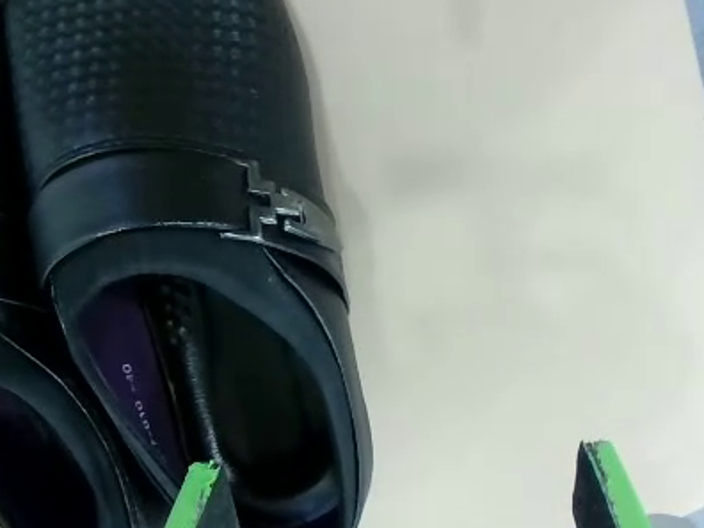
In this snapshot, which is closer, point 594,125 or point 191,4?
point 191,4

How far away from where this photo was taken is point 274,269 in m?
0.161

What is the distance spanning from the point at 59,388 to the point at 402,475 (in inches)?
6.49

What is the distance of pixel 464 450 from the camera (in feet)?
0.905

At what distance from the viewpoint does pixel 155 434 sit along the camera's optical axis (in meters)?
0.172

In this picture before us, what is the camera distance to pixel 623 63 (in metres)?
0.221

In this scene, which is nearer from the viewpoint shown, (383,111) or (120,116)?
(120,116)

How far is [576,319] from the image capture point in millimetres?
255

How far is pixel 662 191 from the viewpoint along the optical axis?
0.236 m

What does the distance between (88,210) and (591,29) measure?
0.605ft

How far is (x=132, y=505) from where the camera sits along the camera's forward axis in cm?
18.8

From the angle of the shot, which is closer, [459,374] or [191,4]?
[191,4]

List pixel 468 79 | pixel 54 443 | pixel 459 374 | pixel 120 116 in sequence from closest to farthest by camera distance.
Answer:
pixel 120 116 < pixel 54 443 < pixel 468 79 < pixel 459 374

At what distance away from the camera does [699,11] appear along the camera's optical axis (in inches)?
38.79

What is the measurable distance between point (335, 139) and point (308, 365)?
0.319 ft

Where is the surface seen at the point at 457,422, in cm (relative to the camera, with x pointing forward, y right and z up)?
(27.1, 4.6, -6.8)

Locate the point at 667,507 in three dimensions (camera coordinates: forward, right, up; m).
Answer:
(0.288, 0.163, -0.125)

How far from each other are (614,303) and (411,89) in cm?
12.1

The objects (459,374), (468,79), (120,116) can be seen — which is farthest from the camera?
(459,374)

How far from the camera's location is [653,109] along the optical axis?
0.226 meters

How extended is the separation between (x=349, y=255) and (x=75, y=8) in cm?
13.5

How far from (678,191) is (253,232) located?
17.7 centimetres

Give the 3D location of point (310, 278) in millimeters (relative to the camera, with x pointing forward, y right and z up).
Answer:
(174, -11, -4)
